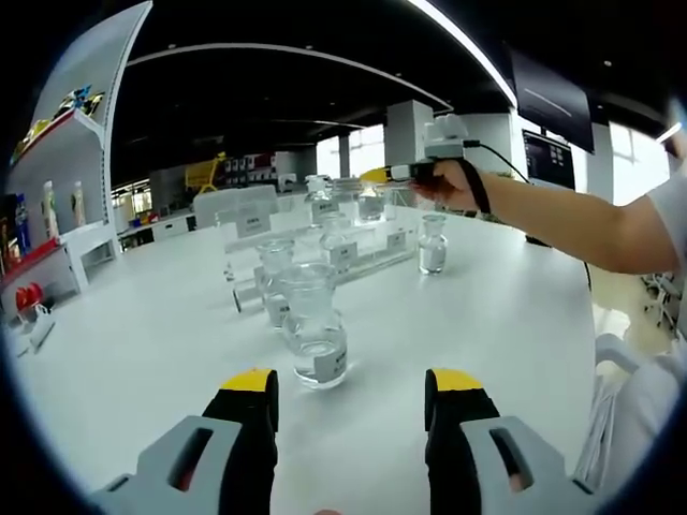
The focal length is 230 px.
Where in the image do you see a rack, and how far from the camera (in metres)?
[366, 255], 0.366 metres

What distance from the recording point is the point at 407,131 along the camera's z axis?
11.986 ft

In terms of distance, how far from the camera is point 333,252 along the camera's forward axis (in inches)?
12.88

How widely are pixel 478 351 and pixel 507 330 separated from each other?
0.180ft

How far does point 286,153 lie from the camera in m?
5.051

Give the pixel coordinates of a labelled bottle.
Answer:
[309,335]

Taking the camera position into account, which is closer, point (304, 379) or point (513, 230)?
point (304, 379)

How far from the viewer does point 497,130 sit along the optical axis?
3341 mm

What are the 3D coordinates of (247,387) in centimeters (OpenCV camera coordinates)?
(-4.6, 5.7, 8.2)

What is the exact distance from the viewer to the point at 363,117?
14.908ft

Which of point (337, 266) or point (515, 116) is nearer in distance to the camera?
point (337, 266)

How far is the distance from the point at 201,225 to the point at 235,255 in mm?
831

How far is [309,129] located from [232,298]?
5.910 metres

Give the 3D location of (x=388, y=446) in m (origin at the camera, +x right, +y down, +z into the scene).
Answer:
(0.023, 0.116, 0.104)

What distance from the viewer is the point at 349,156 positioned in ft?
17.395

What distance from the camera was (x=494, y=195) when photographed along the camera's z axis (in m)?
0.280

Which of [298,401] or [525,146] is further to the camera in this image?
[525,146]

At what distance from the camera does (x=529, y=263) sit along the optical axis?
0.363 meters

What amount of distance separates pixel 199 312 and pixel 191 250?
40.0 cm
